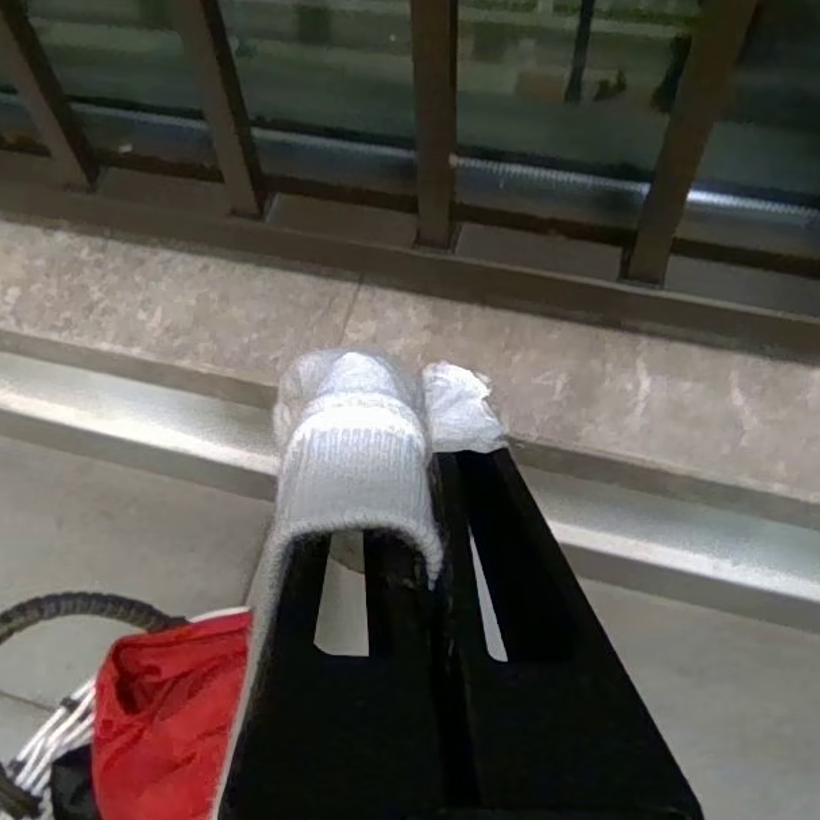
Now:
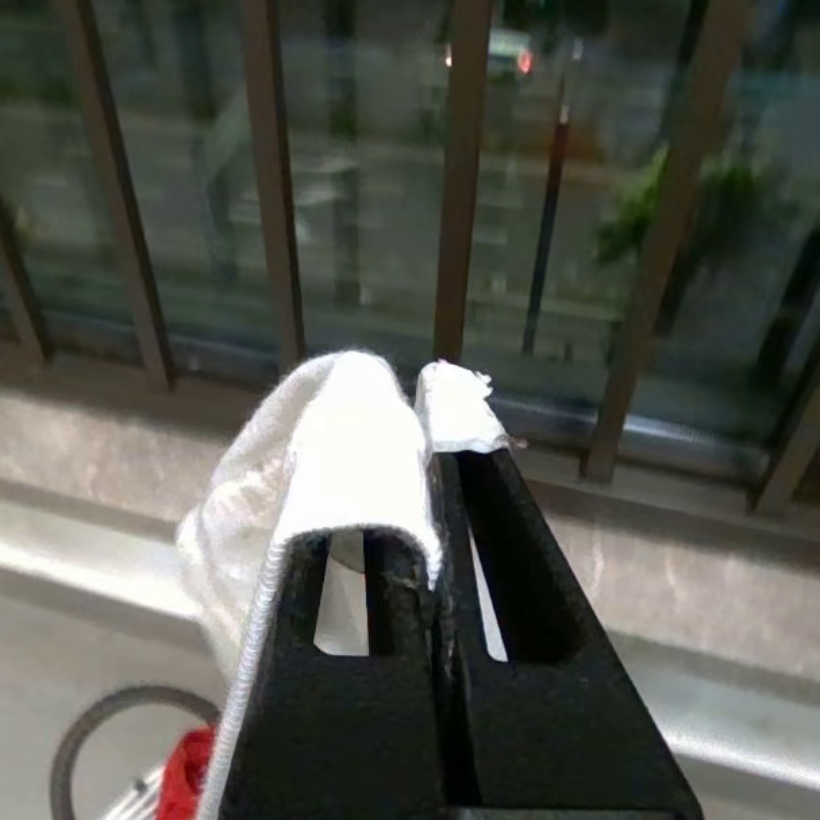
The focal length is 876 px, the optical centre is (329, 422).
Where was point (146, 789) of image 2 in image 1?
[76, 705]
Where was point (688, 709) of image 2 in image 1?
[744, 542]
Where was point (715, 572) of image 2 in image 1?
[796, 387]
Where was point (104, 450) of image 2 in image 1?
[28, 265]
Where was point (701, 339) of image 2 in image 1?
[805, 70]
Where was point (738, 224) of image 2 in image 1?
out of view
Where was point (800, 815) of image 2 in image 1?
out of view
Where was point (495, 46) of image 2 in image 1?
out of view
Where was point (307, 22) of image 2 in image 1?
out of view
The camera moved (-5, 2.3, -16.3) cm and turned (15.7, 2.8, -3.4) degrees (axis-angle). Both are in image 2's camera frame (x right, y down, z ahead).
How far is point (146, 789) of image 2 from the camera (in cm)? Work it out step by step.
Match in image 1: (76, 705)
Lens distortion: small
With the camera's turn undone = (76, 705) rotated by (-15.7, -2.8, 3.4) degrees = (-38, 992)
Disparity in y = 992 - 789 = 203 px
Pixels from centre = 992 - 422 = 570 px
Depth = (focal length * move down - pixels from centre * move ahead) / disparity = (876 * 2.3 - 570 * (-16.3)) / 203 = (2014.8 - (-9291)) / 203 = 11305.8 / 203 = 55.7 cm
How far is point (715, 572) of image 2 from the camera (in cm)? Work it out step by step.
Match in image 1: (796, 387)
Lens distortion: small
With the camera's turn undone = (796, 387) rotated by (-15.7, -2.8, 3.4) degrees = (750, 656)
Disparity in y = 656 - 572 = 84 px
Pixels from centre = 656 - 422 = 234 px
Depth = (focal length * move down - pixels from centre * move ahead) / disparity = (876 * 2.3 - 234 * (-16.3)) / 84 = (2014.8 - (-3814.2)) / 84 = 5829 / 84 = 69.4 cm
